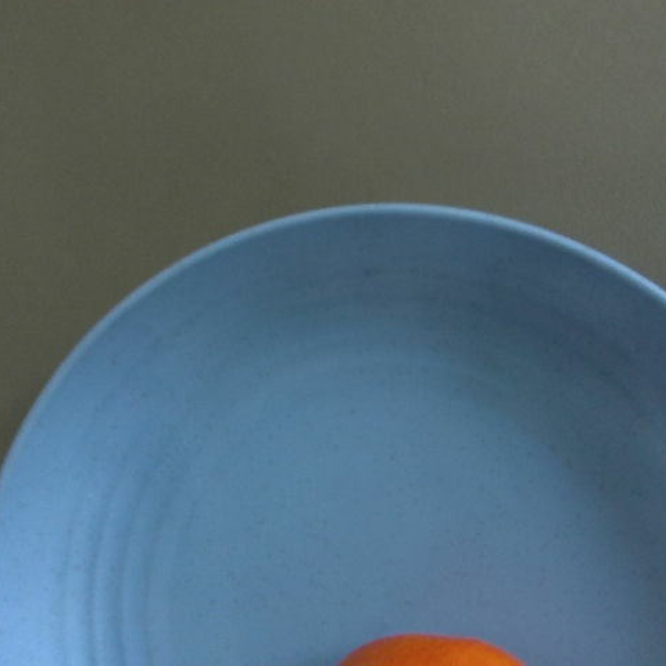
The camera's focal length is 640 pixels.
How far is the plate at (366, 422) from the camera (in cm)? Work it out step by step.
True size: about 12.7 cm
Edges: (387, 204), (387, 633)
Size in the image = 633 - 204 = 429 px
Distance = focal length * true size / size in the image = 640 * 12.7 / 429 = 18.9 cm
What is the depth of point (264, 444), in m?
0.204
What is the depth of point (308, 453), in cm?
20.1
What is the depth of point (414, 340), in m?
0.196
